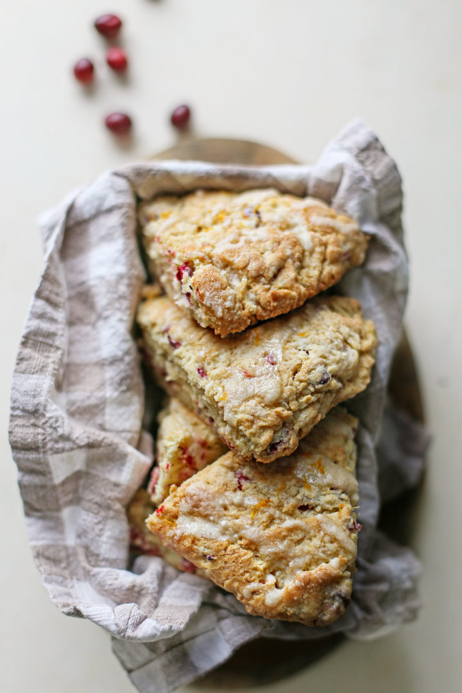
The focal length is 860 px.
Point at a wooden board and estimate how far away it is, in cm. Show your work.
Position in the image: (401, 389)
Edges: (272, 148), (293, 672)
Span in pixels = √((293 − 272)² + (672 − 148)²) = 524 px
Actual span ≈ 30.4 cm
Depth = focal length × actual span / span in pixels = 860 × 30.4 / 524 = 49.9 cm
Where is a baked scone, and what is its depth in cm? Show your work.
Position in the image: (262, 369)
Edges: (154, 369), (371, 367)
Span in pixels = √((371 − 154)² + (369 − 367)²) = 217 px
Actual span ≈ 10.1 cm
Depth = focal length × actual span / span in pixels = 860 × 10.1 / 217 = 40.0 cm
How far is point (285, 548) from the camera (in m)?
0.395
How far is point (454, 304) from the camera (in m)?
0.541
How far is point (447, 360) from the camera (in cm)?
53.8
